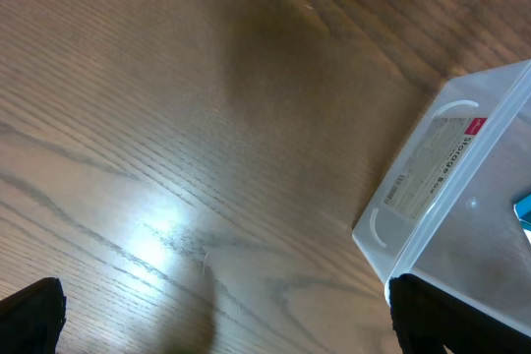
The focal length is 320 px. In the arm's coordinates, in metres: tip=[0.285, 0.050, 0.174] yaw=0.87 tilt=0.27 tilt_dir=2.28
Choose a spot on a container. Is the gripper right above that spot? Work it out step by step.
Container: at (464, 177)
Spot straight below the gripper: (228, 176)
Gap right in the image ≈ 0.136 m
Gap up in the image ≈ 0.018 m
Image right, in the arm's axes = (cos(yaw), sin(yaw)) = (cos(0.87), sin(0.87)) = (0.645, 0.764)
Image up, in the arm's axes = (-sin(yaw), cos(yaw)) = (-0.764, 0.645)
Move = gap right × image right + gap up × image up = 0.136 × (0.645, 0.764) + 0.018 × (-0.764, 0.645) = (0.074, 0.116) m
Target = tip + move = (0.285, 0.050) + (0.074, 0.116) = (0.359, 0.166) m
Length of the move = √(0.074² + 0.116²) = 0.138 m
Lined up (within 0.02 m)? 0.138 ≥ 0.02, so no
